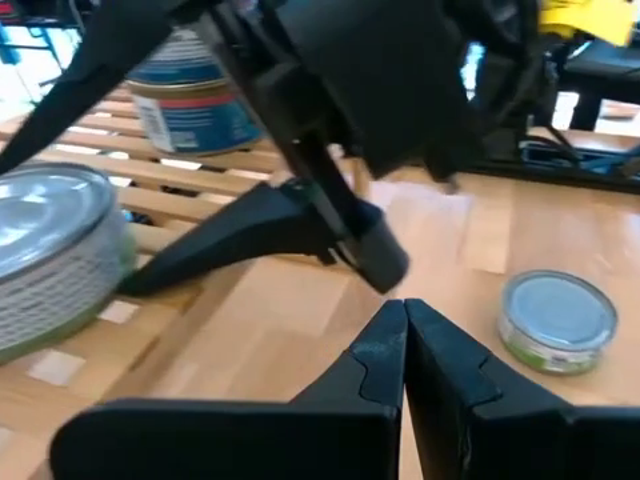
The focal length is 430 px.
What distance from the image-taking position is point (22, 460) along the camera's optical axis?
12.6 centimetres

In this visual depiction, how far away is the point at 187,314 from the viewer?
0.555 feet

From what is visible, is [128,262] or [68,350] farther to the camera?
[128,262]

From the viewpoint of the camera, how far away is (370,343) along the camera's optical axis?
78 mm

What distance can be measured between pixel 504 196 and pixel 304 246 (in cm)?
40.1

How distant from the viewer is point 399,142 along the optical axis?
113mm

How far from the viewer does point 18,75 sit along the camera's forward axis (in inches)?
141.37

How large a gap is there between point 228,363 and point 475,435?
0.314m

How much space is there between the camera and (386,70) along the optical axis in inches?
4.19

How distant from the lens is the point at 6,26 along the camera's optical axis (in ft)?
7.509

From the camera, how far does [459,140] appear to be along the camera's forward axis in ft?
0.376

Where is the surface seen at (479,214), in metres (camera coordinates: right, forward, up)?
(0.181, 0.475, 0.029)

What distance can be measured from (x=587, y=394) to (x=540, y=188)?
0.948 ft

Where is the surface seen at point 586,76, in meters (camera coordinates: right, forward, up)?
(0.467, 0.714, 0.288)

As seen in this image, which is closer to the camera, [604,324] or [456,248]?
[604,324]

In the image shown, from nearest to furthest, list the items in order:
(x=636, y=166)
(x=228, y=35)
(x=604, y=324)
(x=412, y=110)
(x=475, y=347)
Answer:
(x=475, y=347)
(x=412, y=110)
(x=228, y=35)
(x=604, y=324)
(x=636, y=166)

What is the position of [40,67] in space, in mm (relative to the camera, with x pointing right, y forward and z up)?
(-2172, 3603, 1352)

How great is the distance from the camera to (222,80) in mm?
238

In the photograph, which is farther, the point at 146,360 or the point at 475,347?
the point at 146,360

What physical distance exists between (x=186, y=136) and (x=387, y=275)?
14.9 centimetres

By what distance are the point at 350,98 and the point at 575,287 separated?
303 millimetres

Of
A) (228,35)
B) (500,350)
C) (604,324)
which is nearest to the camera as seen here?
(228,35)

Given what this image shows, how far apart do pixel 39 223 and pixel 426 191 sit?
43.3 cm
